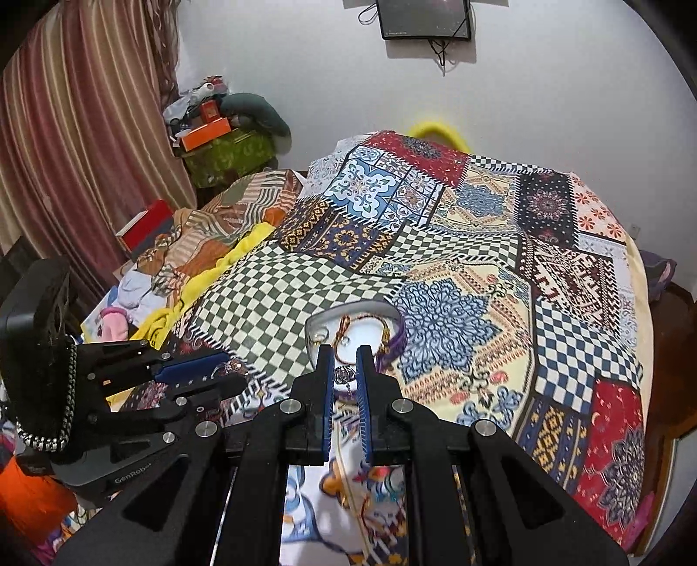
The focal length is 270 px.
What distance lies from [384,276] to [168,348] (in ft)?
1.145

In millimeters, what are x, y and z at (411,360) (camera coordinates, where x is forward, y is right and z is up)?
(252, 70, -71)

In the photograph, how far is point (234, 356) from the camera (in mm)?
295

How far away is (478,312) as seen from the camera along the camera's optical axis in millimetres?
264

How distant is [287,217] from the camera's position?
1.818ft

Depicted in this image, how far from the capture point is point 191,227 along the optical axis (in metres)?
0.855

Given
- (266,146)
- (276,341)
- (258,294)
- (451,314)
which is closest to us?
(451,314)

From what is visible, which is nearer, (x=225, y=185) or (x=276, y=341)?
(x=276, y=341)

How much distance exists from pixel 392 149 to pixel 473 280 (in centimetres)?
41.0

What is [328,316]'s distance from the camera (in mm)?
280

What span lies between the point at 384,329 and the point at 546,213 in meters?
0.495

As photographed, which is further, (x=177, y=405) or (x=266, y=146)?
(x=266, y=146)

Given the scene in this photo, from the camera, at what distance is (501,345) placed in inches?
8.41

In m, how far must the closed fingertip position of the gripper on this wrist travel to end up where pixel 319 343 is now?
0.139

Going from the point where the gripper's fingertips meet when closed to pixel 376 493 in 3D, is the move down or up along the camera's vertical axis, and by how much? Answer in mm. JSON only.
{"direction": "down", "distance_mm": 112}

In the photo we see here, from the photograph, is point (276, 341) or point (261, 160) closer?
point (276, 341)

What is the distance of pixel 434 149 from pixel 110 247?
69.63 inches

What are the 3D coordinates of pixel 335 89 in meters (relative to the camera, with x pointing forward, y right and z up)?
(1.151, -0.023, 1.063)

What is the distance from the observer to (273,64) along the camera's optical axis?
44.91 inches

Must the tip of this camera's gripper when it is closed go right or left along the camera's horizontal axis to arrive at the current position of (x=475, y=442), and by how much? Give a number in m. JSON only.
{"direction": "right", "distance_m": 0.037}

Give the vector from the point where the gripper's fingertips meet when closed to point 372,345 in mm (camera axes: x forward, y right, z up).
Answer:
(112, 29, -16)

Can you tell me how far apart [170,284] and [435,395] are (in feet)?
2.431

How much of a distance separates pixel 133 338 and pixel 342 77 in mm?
1442

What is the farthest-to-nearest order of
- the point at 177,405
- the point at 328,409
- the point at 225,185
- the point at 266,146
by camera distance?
the point at 266,146, the point at 225,185, the point at 177,405, the point at 328,409

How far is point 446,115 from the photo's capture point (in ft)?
3.308

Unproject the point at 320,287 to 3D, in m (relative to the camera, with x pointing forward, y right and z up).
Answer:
(0.361, -0.025, 0.000)

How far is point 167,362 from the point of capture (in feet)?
0.505
